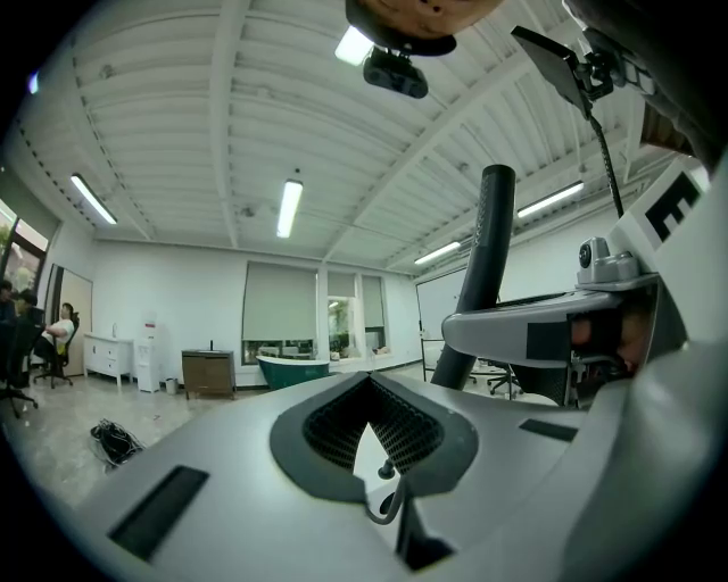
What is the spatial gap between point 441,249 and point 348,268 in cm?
224.3

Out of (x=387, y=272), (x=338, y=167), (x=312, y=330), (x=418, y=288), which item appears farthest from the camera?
(x=387, y=272)

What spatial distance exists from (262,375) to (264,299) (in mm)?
1486

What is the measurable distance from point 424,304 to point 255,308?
3113mm

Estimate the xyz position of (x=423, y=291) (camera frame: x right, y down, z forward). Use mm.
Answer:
(873, 42, 2561)

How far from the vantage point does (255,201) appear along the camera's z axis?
74.14 inches

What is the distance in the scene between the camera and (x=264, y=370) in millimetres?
2357

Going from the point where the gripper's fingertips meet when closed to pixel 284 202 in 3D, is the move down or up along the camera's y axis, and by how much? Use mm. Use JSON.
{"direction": "up", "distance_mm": 1062}

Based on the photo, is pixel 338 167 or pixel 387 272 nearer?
pixel 338 167

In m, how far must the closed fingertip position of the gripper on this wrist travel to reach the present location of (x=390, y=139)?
2.095

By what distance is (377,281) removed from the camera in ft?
15.477

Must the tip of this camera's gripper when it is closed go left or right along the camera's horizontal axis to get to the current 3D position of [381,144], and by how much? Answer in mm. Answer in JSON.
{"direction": "right", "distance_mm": 149}

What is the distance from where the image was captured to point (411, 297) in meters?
5.135

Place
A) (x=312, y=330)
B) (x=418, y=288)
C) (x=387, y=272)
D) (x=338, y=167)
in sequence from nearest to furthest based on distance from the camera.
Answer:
(x=338, y=167) → (x=418, y=288) → (x=312, y=330) → (x=387, y=272)

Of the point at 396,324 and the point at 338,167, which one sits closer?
the point at 338,167

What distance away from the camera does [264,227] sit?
2657mm

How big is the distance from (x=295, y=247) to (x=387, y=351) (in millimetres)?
3364

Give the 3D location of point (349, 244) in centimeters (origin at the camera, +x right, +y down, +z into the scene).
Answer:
(-36.3, -94.0, 359.0)

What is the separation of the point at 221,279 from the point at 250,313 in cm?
89.6

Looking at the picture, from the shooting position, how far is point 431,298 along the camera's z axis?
7.968 ft

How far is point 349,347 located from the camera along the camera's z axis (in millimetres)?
3931

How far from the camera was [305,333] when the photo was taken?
3.490 metres

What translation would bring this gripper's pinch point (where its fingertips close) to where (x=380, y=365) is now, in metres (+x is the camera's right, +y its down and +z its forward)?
(0.334, 1.864, 3.959)

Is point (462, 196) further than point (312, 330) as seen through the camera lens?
No

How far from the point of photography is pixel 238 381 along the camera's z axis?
246.5cm

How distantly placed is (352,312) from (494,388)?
321.6cm

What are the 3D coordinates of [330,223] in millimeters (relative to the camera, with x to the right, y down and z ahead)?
(-622, -1125, 2801)
